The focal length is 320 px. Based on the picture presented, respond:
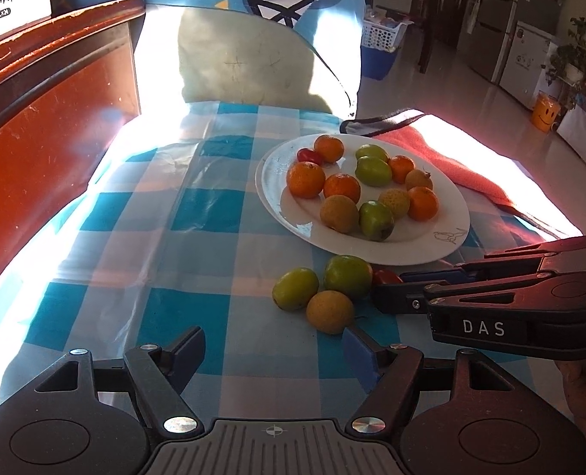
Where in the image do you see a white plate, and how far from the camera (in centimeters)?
(425,254), 23.0 centimeters

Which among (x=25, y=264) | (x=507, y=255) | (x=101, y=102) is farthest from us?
(x=101, y=102)

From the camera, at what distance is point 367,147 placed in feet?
1.04

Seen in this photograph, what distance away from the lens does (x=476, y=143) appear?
0.36 metres

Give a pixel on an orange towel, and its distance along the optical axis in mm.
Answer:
[468,163], 341 mm

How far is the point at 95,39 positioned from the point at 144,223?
8.73 inches

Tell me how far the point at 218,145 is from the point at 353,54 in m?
0.23

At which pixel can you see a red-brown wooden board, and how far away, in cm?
(16, 150), 17.7 cm

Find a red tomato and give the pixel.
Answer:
[387, 276]

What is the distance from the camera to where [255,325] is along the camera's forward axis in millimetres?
194

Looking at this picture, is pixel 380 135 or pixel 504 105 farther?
pixel 504 105

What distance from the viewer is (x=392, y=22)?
1374 mm

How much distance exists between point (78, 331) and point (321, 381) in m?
0.16

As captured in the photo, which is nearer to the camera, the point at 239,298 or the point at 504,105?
the point at 239,298

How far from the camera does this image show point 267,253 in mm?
237

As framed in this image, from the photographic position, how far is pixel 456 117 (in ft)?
4.79

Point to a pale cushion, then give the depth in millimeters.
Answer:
[245, 65], 389 millimeters

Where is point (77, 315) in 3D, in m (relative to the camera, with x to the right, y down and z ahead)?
(-0.148, 0.053, 0.180)

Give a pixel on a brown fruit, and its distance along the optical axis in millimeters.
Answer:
(330, 312), 183 millimeters

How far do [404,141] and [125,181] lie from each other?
0.32 m

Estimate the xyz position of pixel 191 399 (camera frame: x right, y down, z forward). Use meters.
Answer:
(-0.056, 0.090, 0.156)

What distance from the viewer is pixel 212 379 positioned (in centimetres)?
16.6

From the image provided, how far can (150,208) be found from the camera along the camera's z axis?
0.861 feet
